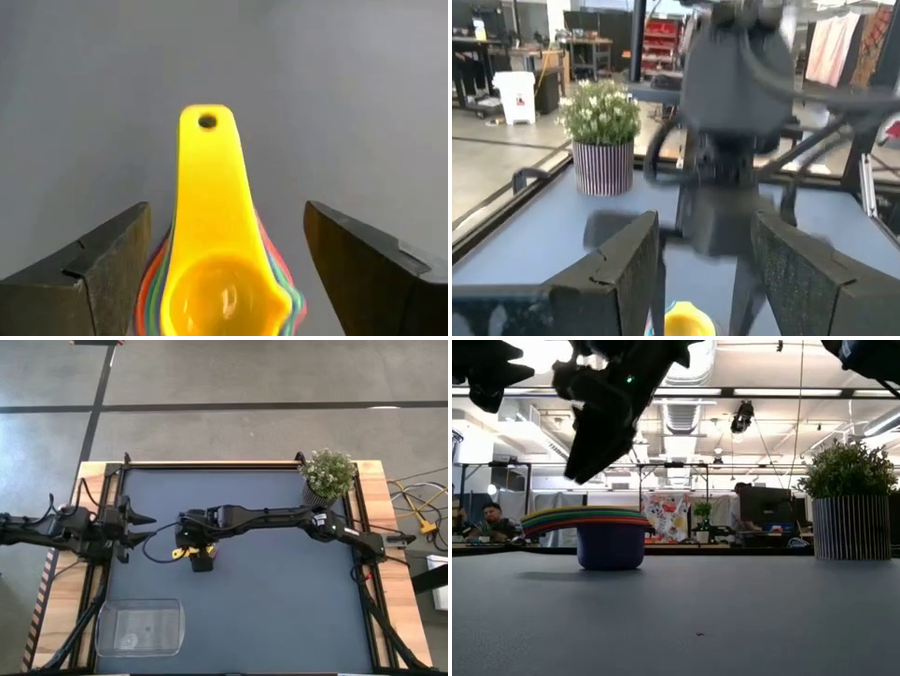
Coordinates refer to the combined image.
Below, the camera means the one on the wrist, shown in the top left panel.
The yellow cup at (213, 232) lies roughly 23mm from the fingertips.
